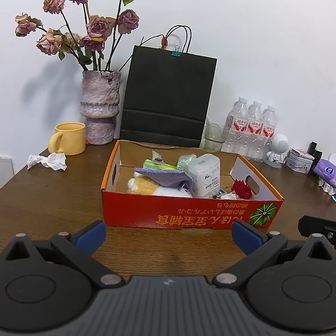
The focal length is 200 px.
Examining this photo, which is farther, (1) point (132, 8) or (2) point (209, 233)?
(1) point (132, 8)

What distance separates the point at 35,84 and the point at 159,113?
0.536 meters

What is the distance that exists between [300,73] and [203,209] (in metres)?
0.739

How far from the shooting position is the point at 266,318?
3.7 centimetres

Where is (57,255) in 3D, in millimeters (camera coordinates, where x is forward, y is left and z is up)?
(77, 53, -41)

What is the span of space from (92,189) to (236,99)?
581mm

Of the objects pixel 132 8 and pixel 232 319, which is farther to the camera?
pixel 132 8

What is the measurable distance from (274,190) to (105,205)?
1.053 ft

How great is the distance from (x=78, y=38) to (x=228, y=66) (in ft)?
1.677

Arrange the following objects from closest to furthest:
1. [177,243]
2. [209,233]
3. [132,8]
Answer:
[177,243], [209,233], [132,8]

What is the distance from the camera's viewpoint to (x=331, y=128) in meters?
0.713

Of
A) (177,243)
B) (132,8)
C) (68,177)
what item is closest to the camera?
(177,243)

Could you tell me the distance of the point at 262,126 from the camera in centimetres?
66.7

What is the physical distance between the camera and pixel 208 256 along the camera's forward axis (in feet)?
0.923

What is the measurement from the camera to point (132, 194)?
0.280 metres

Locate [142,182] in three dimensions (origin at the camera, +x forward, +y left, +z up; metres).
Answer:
(0.338, 0.044, -0.025)

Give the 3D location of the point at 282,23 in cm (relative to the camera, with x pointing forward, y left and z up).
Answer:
(52.0, -45.0, 57.6)

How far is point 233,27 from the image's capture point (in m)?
0.548

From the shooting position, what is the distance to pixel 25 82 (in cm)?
60.0

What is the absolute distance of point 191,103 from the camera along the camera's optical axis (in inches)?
22.32

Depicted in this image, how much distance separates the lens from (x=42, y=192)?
1.142ft

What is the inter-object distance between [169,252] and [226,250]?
0.096 meters
